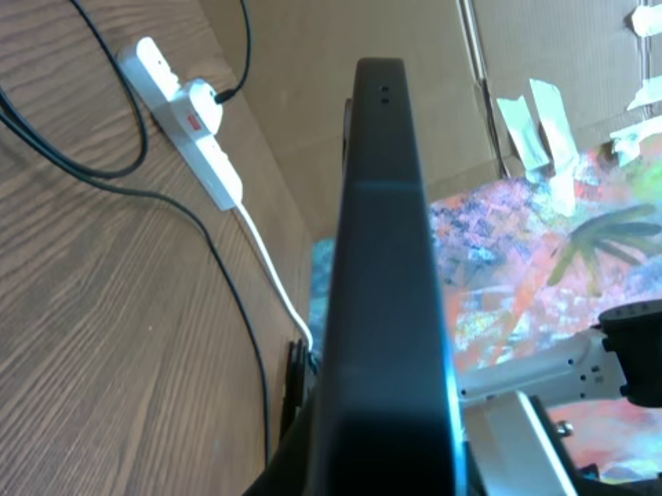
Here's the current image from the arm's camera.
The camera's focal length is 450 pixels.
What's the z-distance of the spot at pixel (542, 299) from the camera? 114.2cm
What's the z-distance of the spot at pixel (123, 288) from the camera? 34.1cm
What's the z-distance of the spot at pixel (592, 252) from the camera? 107.1cm
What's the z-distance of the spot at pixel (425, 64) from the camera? 84.5cm
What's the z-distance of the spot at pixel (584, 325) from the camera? 118.2cm
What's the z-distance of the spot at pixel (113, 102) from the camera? 41.2cm
